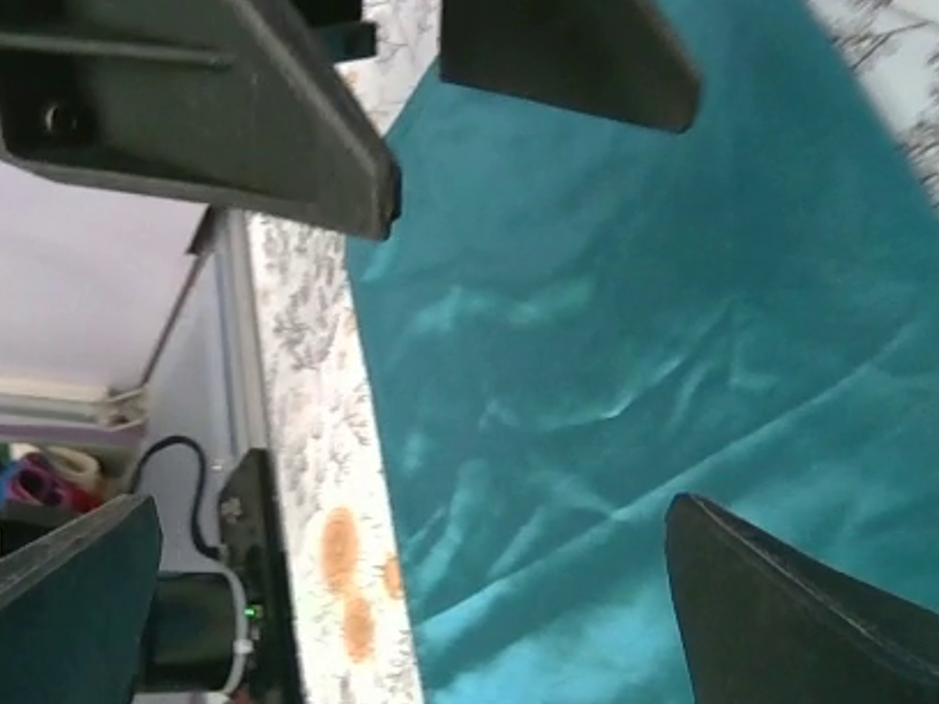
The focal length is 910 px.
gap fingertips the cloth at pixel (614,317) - 14.2 cm.
